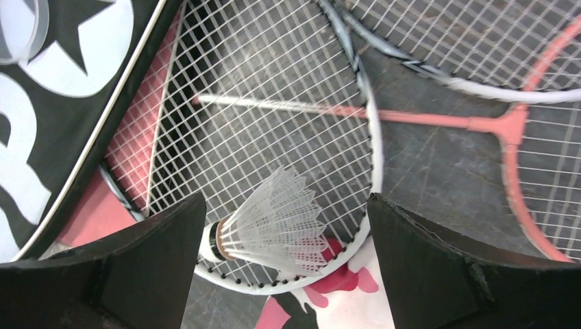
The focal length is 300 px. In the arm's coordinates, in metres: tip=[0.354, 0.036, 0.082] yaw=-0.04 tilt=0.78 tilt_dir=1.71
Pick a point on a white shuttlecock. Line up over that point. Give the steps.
White shuttlecock: pixel (269, 234)
Going straight down, the gripper lands at: (302, 178)
Offset right in the picture ≈ -0.017 m
Offset up in the picture ≈ -0.031 m
Picture right, in the arm's axes = (cos(yaw), sin(yaw)) = (cos(-0.04), sin(-0.04)) = (0.999, -0.040)
Picture up, in the arm's axes = (-sin(yaw), cos(yaw)) = (0.040, 0.999)
Move = offset right × picture right + offset up × picture up = -0.017 × (0.999, -0.040) + (-0.031) × (0.040, 0.999) = (-0.018, -0.030) m
New position = tip + move = (0.354, 0.036) + (-0.018, -0.030) = (0.336, 0.006) m
Length of the move = √((-0.018)² + (-0.030)²) = 0.035 m
Lined up to begin with (within 0.02 m)? 0.035 ≥ 0.02, so no
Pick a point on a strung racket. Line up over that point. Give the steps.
Strung racket: pixel (261, 53)
Going straight down, the gripper lands at: (302, 178)
Offset right in the picture ≈ -0.028 m
Offset up in the picture ≈ 0.087 m
Picture right, in the arm's axes = (cos(yaw), sin(yaw)) = (cos(-0.04), sin(-0.04)) = (0.999, -0.040)
Picture up, in the arm's axes = (-sin(yaw), cos(yaw)) = (0.040, 0.999)
Move = offset right × picture right + offset up × picture up = -0.028 × (0.999, -0.040) + 0.087 × (0.040, 0.999) = (-0.024, 0.088) m
New position = tip + move = (0.354, 0.036) + (-0.024, 0.088) = (0.330, 0.124) m
Length of the move = √((-0.024)² + 0.088²) = 0.091 m
Lined up to begin with (within 0.02 m)? 0.091 ≥ 0.02, so no
